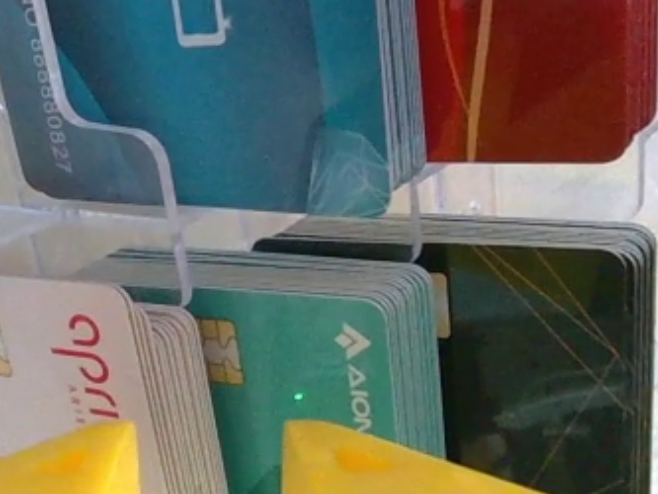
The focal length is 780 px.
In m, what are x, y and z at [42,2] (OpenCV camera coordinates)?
(-0.038, -0.032, 0.096)

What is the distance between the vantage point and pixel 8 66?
0.100 metres

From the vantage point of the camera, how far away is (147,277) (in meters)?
0.102

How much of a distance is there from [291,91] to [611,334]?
2.17 inches

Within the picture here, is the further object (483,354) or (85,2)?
(483,354)

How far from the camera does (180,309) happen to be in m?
0.097

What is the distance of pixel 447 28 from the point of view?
100 millimetres

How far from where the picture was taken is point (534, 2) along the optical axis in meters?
0.097

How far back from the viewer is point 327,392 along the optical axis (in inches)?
3.99

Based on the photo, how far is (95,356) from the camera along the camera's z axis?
0.100 metres

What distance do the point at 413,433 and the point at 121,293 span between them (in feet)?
0.137

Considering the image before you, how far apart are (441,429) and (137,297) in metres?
0.047

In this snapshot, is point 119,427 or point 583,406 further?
point 583,406

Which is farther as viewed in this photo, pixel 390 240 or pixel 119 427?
pixel 390 240

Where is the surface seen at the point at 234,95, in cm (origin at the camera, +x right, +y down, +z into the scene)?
(-1.1, -1.8, 9.2)

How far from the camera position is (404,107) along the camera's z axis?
0.095 metres

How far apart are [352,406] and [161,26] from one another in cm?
5.3

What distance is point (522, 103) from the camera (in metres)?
0.101

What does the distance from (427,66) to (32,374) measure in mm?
67

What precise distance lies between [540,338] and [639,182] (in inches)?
15.66

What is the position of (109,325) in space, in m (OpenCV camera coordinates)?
(-0.028, 0.010, 0.098)
